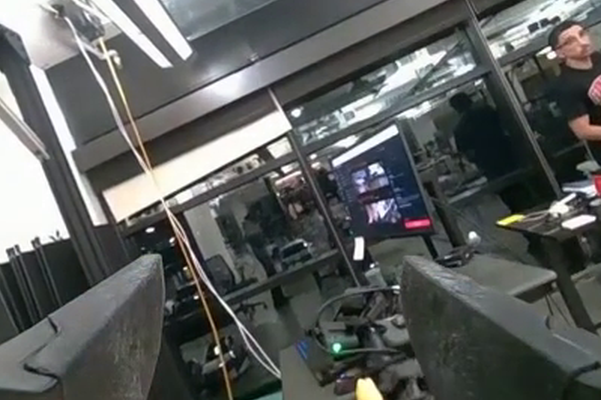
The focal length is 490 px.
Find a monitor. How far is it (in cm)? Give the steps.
Location: (376, 175)
Opposite edges: (362, 142), (398, 237)
Span in pixels = sqrt((398 - 362)^2 + (237 - 142)^2) = 102 px
Physical span: about 29.9 cm
Distance from the camera = focal length * physical span / span in pixels = 490 * 29.9 / 102 = 143.6 cm
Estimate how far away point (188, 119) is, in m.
3.58
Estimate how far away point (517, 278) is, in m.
1.28
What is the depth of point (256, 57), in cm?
357.1
